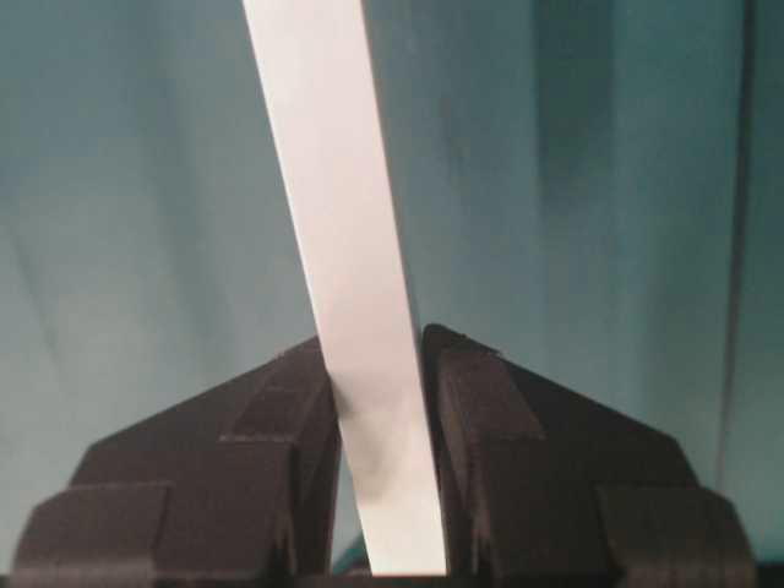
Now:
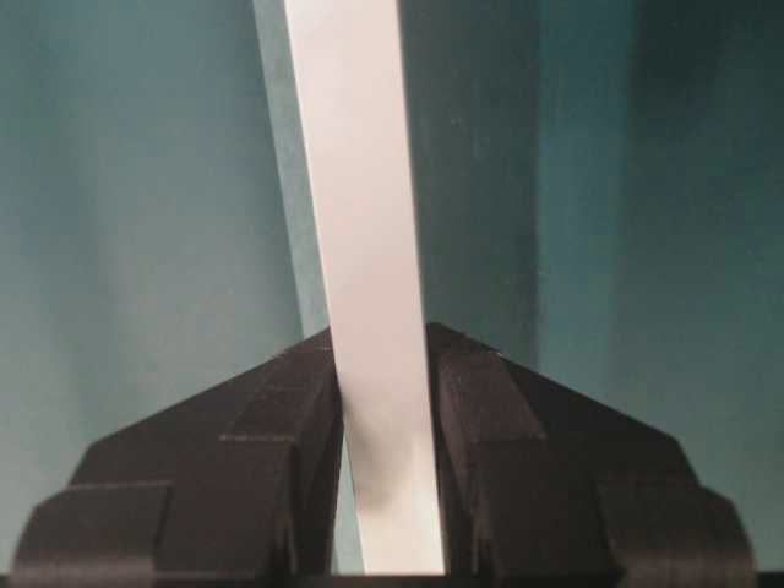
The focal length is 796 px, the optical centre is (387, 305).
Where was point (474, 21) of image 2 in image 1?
out of view
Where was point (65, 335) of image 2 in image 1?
[155, 188]
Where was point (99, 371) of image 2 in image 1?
[176, 213]
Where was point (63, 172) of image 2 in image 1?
[154, 79]
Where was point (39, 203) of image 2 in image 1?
[140, 100]
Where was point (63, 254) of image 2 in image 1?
[154, 133]
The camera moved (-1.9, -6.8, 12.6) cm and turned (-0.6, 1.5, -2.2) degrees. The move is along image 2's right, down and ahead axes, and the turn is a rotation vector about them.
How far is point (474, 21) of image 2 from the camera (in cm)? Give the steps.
In image 1: out of view, so can't triangulate
Depth ≈ 18.7 cm
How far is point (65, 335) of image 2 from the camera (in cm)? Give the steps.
In image 1: (155, 188)
Lens distortion: small
Corrected for the turn = (155, 188) rotated by (0.6, -1.5, 2.2) degrees = (137, 169)
Parallax in y = 169 − 335 = -166 px
Pixels from centre = 169 − 305 = -136 px
Depth = (focal length × move down − pixels from centre × move ahead) ÷ parallax = (796 × (-6.8) − (-136) × 12.6) ÷ (-166) = (-5412.8 − (-1713.6)) ÷ (-166) = -3699.2 ÷ (-166) = 22.3 cm
